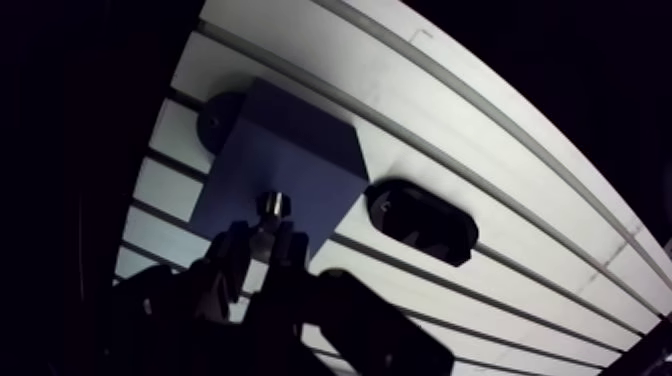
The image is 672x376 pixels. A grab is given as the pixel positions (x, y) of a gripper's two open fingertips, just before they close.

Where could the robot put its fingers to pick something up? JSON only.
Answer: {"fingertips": [[415, 258], [450, 193]]}

